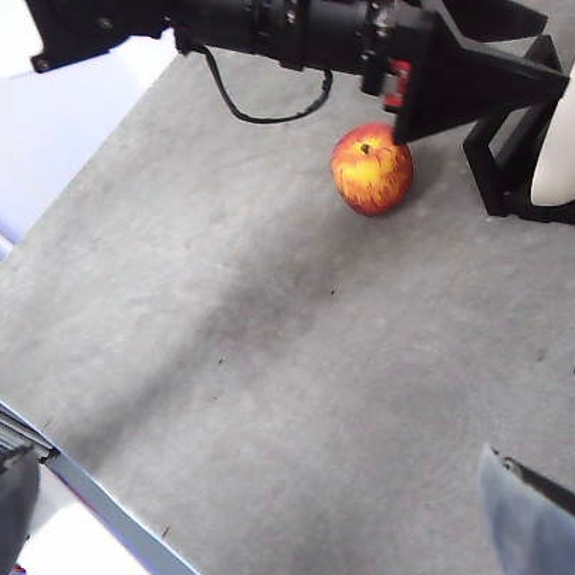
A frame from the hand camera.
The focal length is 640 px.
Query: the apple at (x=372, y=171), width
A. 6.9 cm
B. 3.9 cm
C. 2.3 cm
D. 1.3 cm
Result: A
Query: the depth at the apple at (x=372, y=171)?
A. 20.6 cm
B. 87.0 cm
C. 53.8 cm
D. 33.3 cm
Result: C
